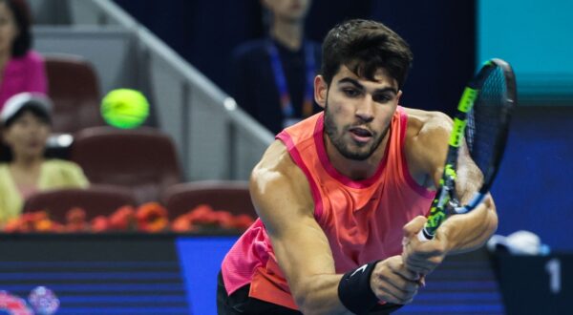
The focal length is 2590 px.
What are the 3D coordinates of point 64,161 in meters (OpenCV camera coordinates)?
(-1.30, 0.03, 15.22)

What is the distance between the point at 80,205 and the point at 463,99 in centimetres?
628

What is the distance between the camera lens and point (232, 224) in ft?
43.7

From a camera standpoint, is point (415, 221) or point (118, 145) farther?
point (118, 145)

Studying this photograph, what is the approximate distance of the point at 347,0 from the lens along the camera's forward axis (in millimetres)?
20812

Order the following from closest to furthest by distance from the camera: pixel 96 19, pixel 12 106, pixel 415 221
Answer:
pixel 415 221 < pixel 12 106 < pixel 96 19

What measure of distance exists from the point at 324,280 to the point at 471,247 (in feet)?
1.53

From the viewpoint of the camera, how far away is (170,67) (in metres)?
17.9

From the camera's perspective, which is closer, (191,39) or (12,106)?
(12,106)

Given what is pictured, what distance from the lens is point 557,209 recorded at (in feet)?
52.8

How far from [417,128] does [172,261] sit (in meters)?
3.95

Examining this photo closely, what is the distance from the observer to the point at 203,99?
1745cm

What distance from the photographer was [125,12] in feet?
67.1

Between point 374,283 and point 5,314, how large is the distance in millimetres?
4718

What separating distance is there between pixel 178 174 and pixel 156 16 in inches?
200

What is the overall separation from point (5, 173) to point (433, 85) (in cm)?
572

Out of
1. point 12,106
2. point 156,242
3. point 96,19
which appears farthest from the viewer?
point 96,19

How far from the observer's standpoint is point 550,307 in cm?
1255

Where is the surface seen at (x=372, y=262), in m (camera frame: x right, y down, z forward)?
(0.26, 0.32, 7.76)

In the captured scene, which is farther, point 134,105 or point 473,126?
point 134,105

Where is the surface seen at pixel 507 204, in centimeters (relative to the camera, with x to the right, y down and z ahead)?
(139, 30, 1636)

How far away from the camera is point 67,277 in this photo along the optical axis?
12.3m

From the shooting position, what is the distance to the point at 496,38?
57.5ft
